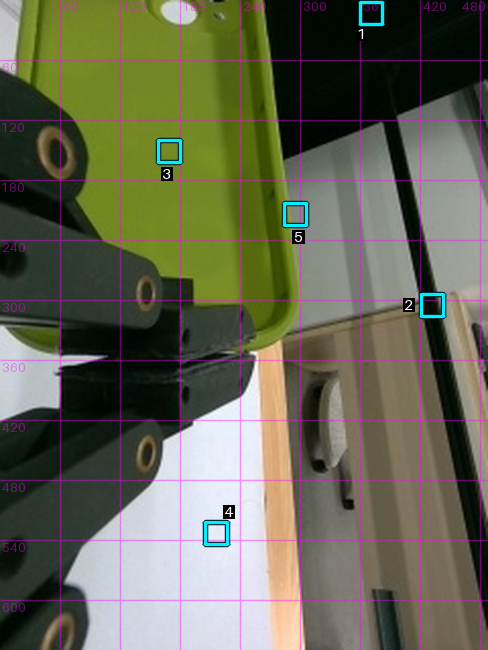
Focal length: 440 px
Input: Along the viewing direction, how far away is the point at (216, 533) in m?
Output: around 0.34 meters
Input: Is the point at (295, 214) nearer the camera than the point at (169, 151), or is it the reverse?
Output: the point at (169, 151)
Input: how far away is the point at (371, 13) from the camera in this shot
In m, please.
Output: around 1.32 meters
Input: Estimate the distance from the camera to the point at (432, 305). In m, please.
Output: around 1.07 meters
